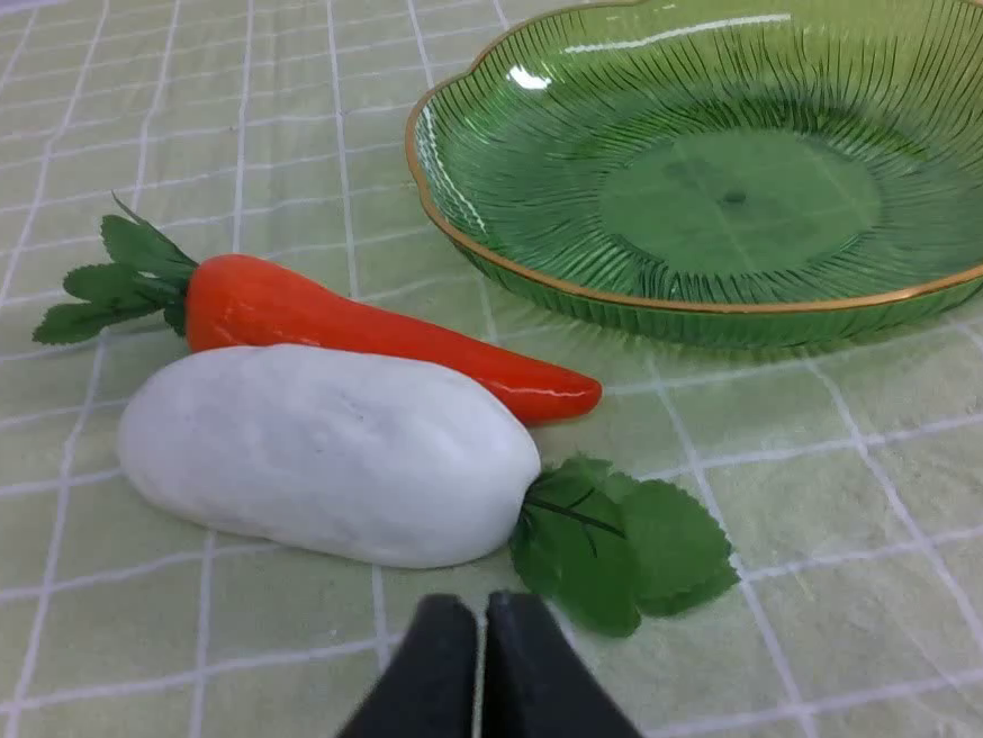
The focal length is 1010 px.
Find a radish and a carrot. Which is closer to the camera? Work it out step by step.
Radish: at (345, 453), depth ≈ 25.5 cm
Carrot: at (235, 302), depth ≈ 32.9 cm
Compare the depths: 25.5 < 32.9
Closer to the camera: radish
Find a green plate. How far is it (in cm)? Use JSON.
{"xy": [736, 172], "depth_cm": 41.4}
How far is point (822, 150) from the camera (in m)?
0.418
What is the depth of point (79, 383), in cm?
36.5
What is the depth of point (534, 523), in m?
0.262
